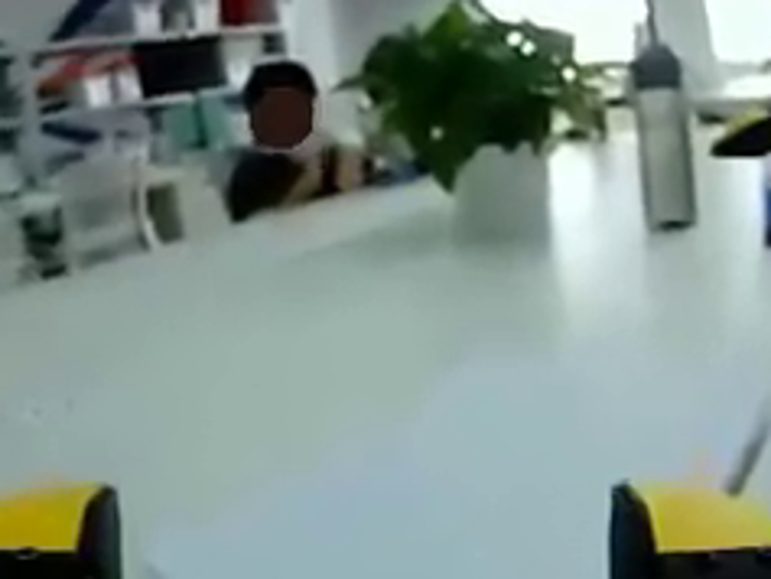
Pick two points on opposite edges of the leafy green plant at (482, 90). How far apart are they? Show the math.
Physical size ≈ 26.9 cm
Opposite edges: (395, 136), (571, 44)
Apparent size = sqrt((571 - 395)^2 + (136 - 44)^2) = 199 px
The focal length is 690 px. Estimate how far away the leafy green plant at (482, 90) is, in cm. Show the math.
Depth = focal length * physical size / apparent size = 690 * 26.9 / 199 = 93.3 cm
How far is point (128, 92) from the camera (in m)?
5.452
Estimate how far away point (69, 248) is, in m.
2.917
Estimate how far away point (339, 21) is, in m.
6.987
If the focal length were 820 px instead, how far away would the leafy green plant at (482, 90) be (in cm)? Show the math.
Depth = focal length * physical size / apparent size = 820 * 26.9 / 199 = 110.8 cm
